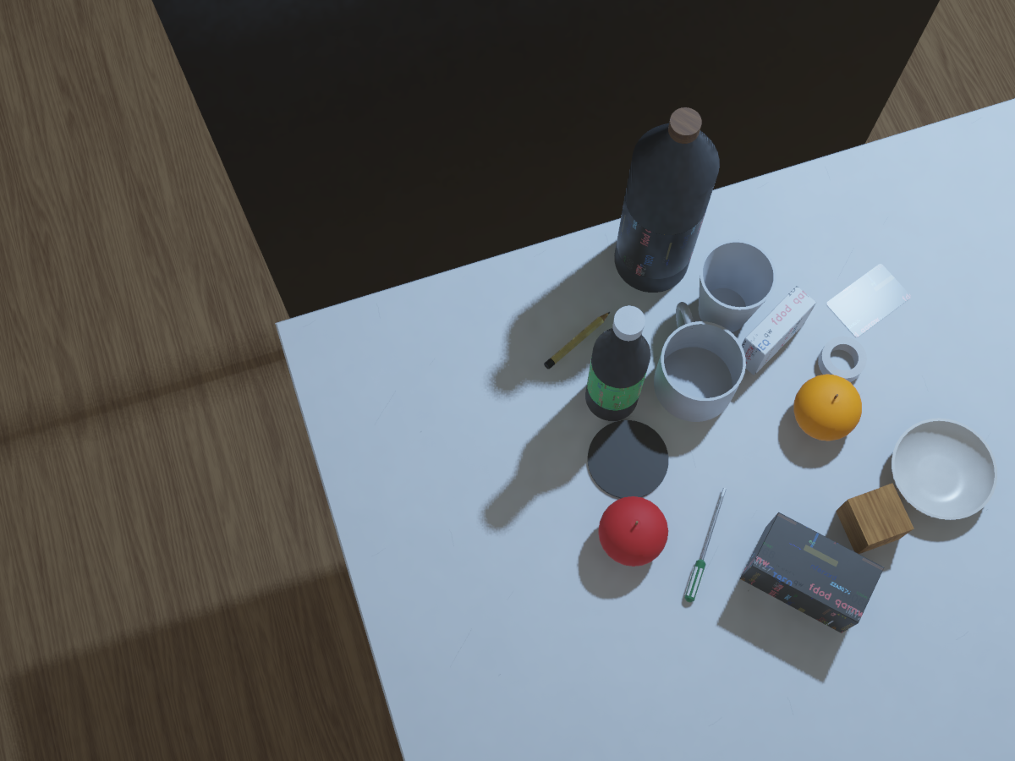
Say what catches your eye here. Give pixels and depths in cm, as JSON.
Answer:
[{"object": "screwdriver", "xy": [700, 562], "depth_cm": 138.1}, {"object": "cup", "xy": [734, 283], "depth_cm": 148.0}]

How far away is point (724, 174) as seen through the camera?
214.5cm

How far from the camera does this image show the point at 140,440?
2215mm

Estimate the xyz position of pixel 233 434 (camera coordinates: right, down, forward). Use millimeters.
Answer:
(-473, 93, 2219)

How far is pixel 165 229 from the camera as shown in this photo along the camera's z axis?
2.347 meters

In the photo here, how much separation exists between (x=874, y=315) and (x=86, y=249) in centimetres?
146.9

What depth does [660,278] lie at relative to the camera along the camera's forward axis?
1.458 meters

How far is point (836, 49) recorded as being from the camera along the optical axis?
6.124 ft

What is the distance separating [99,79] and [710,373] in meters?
1.523

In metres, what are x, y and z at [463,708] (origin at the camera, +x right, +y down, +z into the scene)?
(-0.046, 0.343, 1.343)

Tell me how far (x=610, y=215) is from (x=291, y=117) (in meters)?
0.723

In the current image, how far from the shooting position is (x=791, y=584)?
131.1cm

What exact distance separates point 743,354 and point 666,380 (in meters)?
0.089

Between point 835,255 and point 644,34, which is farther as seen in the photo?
point 644,34

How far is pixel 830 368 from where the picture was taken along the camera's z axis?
4.743 feet

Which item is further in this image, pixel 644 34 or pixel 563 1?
pixel 644 34

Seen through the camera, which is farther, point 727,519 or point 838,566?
point 727,519

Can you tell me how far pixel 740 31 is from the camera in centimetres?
173.2
